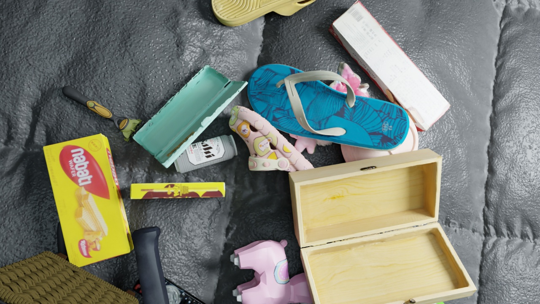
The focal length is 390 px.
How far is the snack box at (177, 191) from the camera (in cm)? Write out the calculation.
Edge pixels: (130, 191), (225, 189)
Real size parallel to the image plane: about 15.9 cm
Size in the image = sqrt((225 - 130)^2 + (191 - 189)^2) = 95 px
Depth = focal length * real size / size in the image = 390 * 15.9 / 95 = 65.3 cm
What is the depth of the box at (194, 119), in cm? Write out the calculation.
Edge pixels: (225, 76), (149, 152)
Real size parallel to the image plane: about 17.9 cm
Size in the image = sqrt((225 - 149)^2 + (152 - 76)^2) = 107 px
Depth = focal length * real size / size in the image = 390 * 17.9 / 107 = 65.2 cm
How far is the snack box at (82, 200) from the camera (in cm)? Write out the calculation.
Edge pixels: (74, 139), (103, 260)
Real size parallel to the image plane: about 20.3 cm
Size in the image = sqrt((103 - 74)^2 + (260 - 139)^2) = 124 px
Depth = focal length * real size / size in the image = 390 * 20.3 / 124 = 63.8 cm
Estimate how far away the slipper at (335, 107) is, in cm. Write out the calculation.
Edge pixels: (247, 87), (409, 130)
Real size parallel to the image plane: about 28.5 cm
Size in the image = sqrt((409 - 247)^2 + (130 - 87)^2) = 168 px
Depth = focal length * real size / size in the image = 390 * 28.5 / 168 = 66.2 cm
